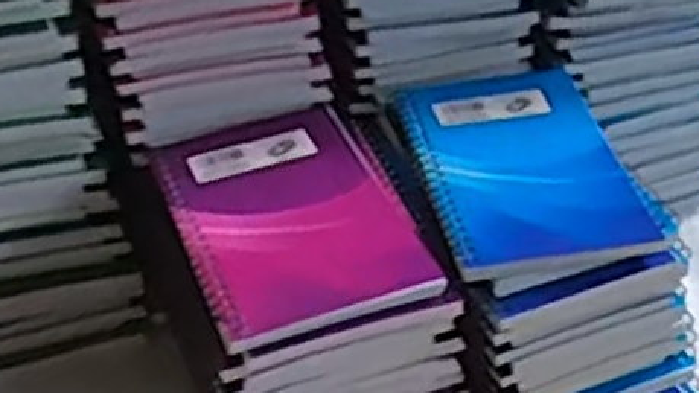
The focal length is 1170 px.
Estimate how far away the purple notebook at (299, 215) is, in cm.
46.6
